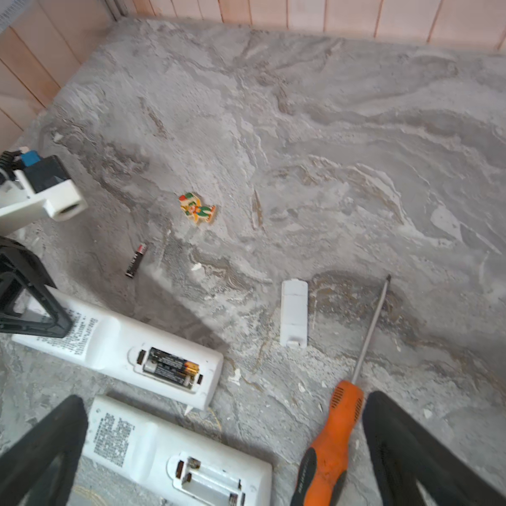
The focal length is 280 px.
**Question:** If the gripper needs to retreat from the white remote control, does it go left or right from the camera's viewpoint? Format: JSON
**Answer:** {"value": "right"}

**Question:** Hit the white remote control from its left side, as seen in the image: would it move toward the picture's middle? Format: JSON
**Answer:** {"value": "yes"}

